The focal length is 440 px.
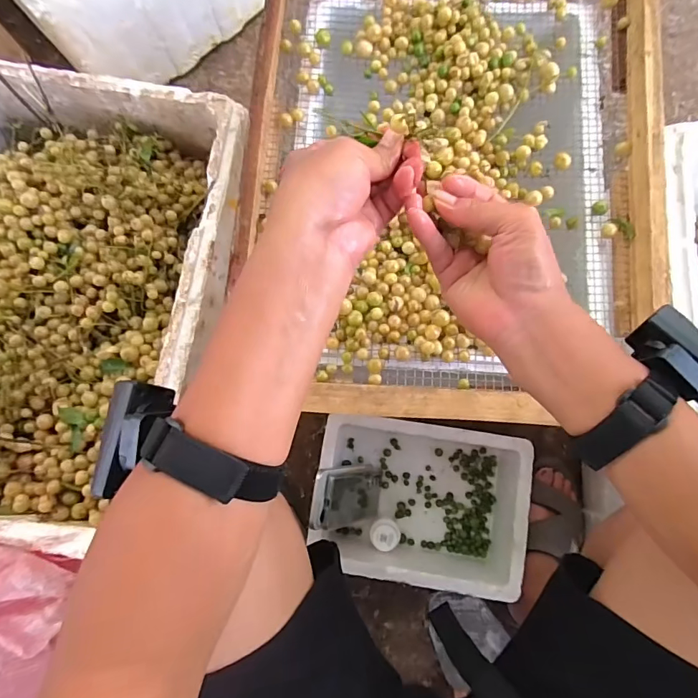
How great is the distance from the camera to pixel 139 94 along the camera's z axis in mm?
589

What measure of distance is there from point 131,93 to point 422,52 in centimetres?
37.8

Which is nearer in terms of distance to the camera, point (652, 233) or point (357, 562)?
point (652, 233)

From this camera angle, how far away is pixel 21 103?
0.62m

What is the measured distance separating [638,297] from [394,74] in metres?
0.40

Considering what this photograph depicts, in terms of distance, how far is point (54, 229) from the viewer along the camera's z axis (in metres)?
0.57

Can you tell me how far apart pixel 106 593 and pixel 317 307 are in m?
0.18

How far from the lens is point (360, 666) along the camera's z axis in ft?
1.29

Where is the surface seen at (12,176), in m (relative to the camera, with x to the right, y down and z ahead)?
(-0.408, -0.210, 0.561)

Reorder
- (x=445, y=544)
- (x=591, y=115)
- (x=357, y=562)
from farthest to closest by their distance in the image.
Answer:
(x=445, y=544)
(x=357, y=562)
(x=591, y=115)

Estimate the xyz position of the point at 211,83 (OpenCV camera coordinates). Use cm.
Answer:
(-28.3, -55.2, 93.2)

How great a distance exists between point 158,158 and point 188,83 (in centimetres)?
39.9

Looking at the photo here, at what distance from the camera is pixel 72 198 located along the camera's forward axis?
572mm

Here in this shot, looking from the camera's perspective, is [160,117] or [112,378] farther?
[160,117]

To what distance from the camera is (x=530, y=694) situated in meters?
0.41

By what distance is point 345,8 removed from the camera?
22.29 inches

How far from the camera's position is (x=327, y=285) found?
0.860 feet

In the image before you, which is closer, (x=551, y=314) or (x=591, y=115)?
(x=551, y=314)

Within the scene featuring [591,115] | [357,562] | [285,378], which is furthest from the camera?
[357,562]

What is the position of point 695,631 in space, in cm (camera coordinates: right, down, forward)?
(25.5, 20.7, 30.5)

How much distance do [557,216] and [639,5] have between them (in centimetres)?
28.1

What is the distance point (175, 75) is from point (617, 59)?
810 millimetres

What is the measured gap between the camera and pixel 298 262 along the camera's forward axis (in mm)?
249
